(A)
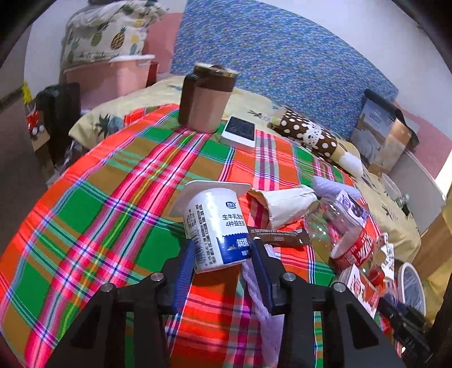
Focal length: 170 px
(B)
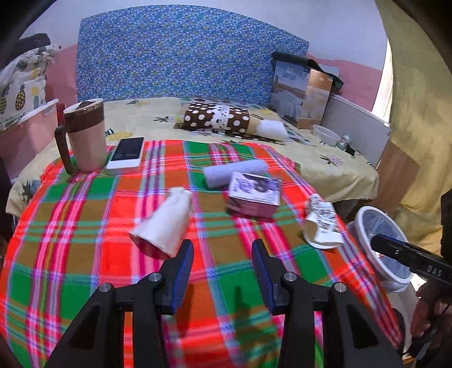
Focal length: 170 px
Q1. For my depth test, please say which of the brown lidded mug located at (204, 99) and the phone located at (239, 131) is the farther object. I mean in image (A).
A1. the phone

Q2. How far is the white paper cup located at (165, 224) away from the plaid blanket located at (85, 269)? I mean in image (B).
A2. 11.7 centimetres

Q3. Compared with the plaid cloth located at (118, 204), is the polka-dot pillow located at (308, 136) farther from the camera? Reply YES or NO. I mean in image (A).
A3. YES

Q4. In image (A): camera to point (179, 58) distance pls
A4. 100.4 centimetres

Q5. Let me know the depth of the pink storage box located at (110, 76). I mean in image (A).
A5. 57.8 centimetres

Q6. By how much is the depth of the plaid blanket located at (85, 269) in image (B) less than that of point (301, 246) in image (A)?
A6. 5.9 centimetres

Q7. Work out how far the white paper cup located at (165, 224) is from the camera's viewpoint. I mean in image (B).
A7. 18.1 centimetres

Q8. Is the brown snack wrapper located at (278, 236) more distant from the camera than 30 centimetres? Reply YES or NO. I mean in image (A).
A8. NO

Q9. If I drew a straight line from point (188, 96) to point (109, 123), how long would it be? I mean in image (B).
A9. 70.8 centimetres

